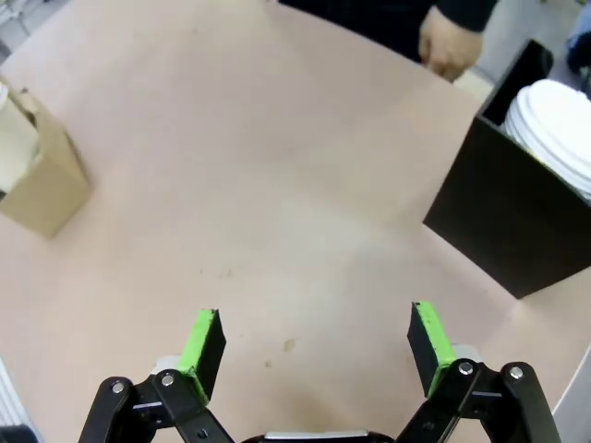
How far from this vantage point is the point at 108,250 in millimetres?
303

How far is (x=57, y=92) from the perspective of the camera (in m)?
0.432

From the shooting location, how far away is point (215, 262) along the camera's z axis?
0.926ft

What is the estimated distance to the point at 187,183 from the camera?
1.037ft

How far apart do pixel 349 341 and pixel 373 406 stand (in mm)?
55

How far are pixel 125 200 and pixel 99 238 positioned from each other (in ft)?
0.160

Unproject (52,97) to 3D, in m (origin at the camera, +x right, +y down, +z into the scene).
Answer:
(-0.414, -0.223, 0.432)

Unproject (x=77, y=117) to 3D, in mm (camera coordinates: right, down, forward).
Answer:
(-314, -159, 392)

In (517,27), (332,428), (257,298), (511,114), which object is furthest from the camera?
(517,27)

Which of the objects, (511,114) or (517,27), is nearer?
(511,114)

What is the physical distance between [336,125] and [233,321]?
0.206 metres

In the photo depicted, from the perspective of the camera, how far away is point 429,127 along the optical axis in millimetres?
303

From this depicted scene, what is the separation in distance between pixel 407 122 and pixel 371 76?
2.89 inches

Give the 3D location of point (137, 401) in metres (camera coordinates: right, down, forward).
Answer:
(-0.051, 0.055, 0.090)

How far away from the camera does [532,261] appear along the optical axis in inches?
7.30

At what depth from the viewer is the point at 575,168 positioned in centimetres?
13.6

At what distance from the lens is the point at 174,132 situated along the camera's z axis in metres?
0.345

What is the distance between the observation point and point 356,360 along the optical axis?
238 mm

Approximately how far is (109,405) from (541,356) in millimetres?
297

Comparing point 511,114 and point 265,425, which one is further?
point 265,425

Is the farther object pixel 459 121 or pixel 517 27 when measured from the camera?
pixel 517 27

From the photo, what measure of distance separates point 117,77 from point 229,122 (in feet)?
0.749

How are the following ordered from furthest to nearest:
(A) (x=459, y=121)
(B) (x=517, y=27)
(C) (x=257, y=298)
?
(B) (x=517, y=27), (A) (x=459, y=121), (C) (x=257, y=298)
